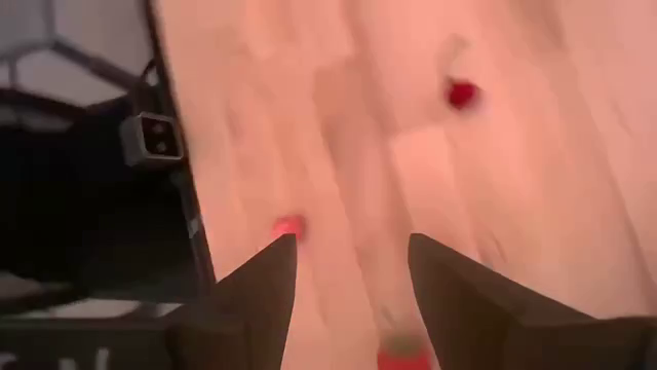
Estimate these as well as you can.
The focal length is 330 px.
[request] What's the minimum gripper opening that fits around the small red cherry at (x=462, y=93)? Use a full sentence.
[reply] The small red cherry at (x=462, y=93) is approximately 2.2 centimetres in width.
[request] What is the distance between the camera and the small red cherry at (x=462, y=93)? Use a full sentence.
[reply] Along the camera's viewing axis, the small red cherry at (x=462, y=93) is 24.0 centimetres out.
